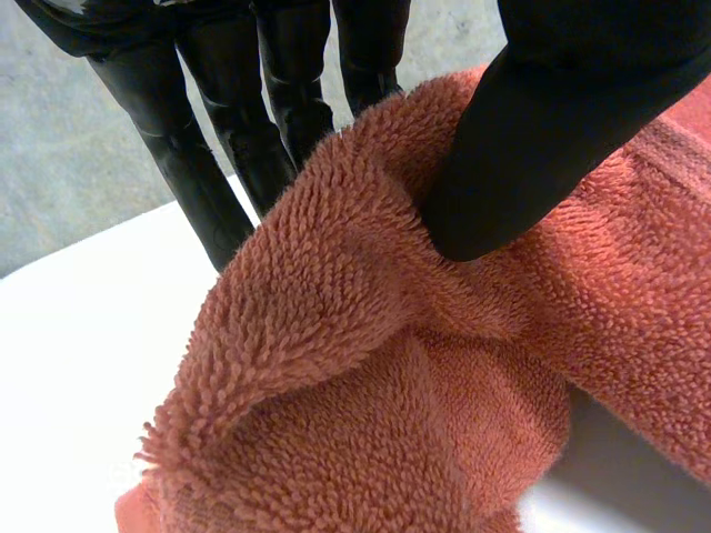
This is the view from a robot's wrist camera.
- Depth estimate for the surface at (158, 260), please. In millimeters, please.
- 431 millimeters
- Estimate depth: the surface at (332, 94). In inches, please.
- 25.9 inches
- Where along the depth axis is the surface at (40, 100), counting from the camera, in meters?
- 0.523 meters
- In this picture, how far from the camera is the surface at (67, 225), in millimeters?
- 586 millimeters
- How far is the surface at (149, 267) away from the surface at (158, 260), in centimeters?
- 1.1 centimeters
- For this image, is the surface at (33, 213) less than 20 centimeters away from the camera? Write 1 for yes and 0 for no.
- 0
